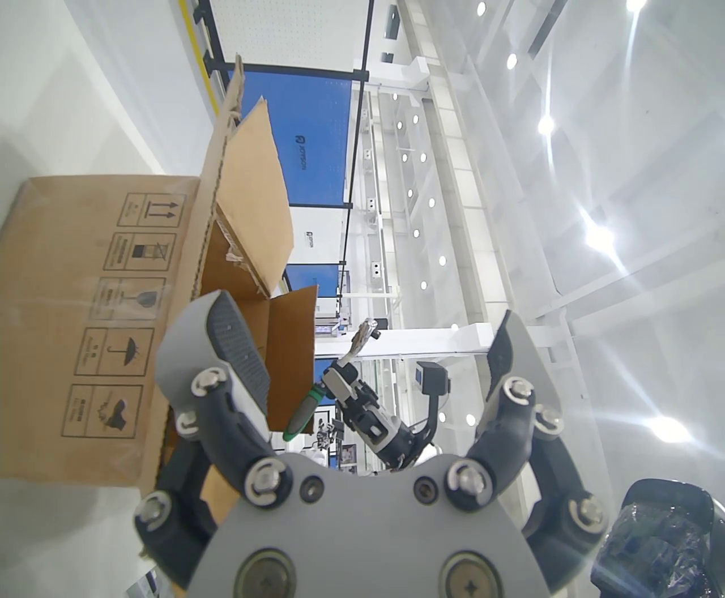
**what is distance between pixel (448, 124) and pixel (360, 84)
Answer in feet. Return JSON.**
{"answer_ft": 14.8}

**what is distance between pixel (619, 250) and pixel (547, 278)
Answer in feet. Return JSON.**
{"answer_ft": 3.3}

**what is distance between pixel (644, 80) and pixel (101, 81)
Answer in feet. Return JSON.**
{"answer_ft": 15.4}

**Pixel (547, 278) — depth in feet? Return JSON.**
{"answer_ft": 13.6}

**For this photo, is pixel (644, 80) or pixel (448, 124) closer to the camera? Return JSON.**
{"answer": "pixel (644, 80)"}

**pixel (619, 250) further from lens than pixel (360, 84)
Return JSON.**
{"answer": true}

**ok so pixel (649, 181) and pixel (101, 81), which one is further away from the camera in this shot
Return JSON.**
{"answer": "pixel (649, 181)"}

